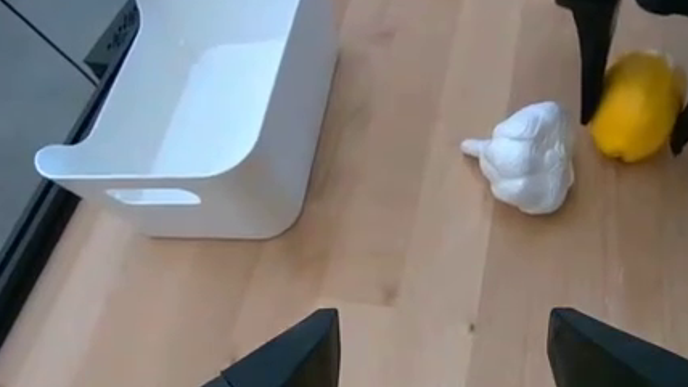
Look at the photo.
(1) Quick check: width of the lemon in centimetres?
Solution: around 4.1 cm
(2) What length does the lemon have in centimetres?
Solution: around 6.0 cm
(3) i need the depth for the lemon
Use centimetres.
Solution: around 28.2 cm
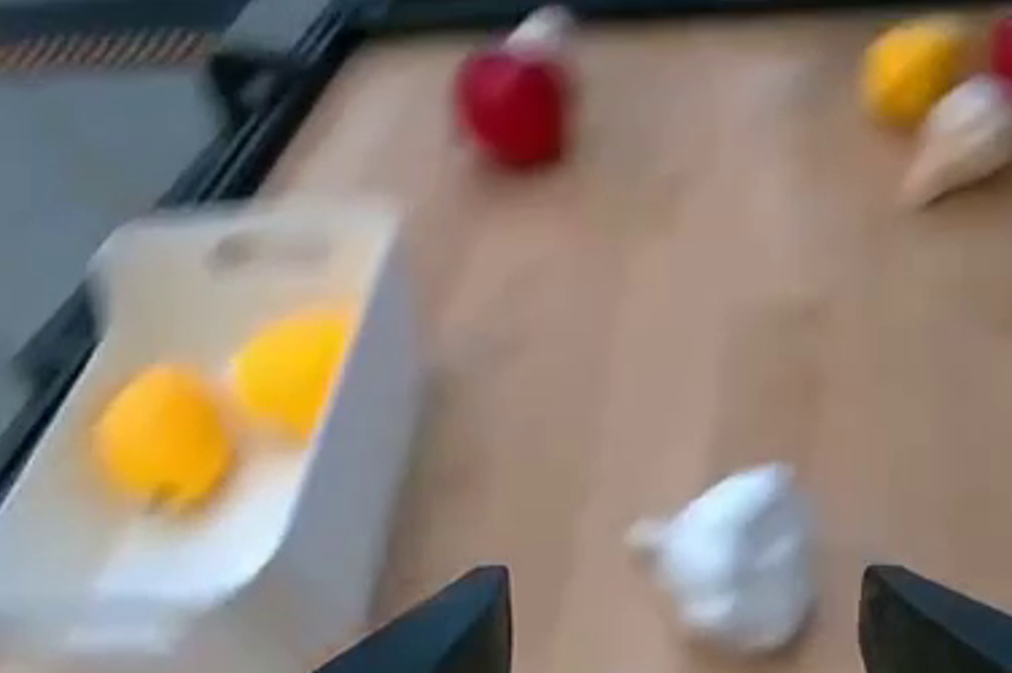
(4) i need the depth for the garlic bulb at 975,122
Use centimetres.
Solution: around 42.0 cm
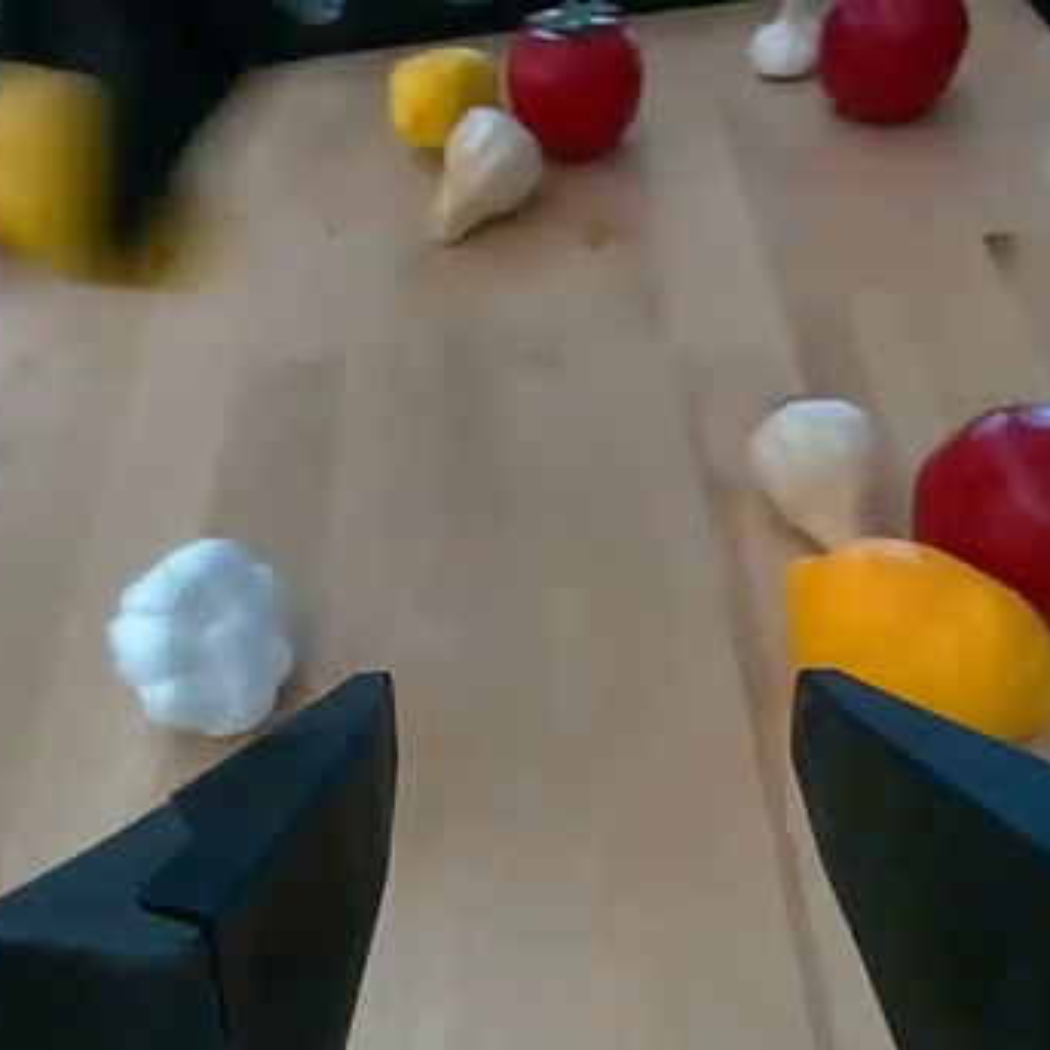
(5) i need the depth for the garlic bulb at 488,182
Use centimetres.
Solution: around 45.6 cm
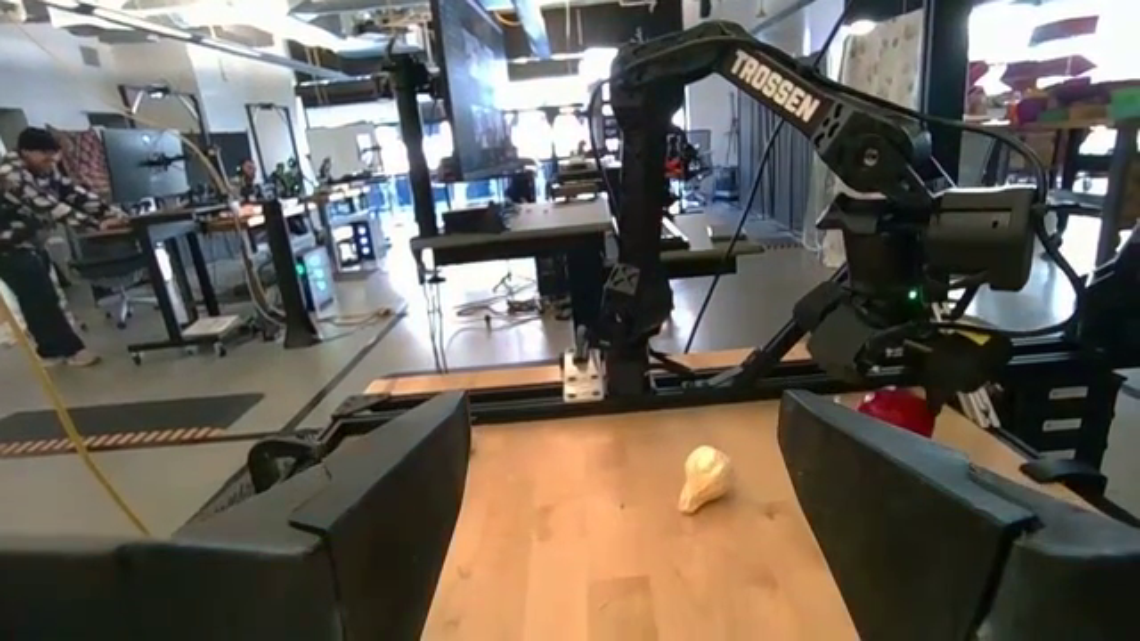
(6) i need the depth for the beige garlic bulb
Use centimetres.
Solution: around 51.9 cm
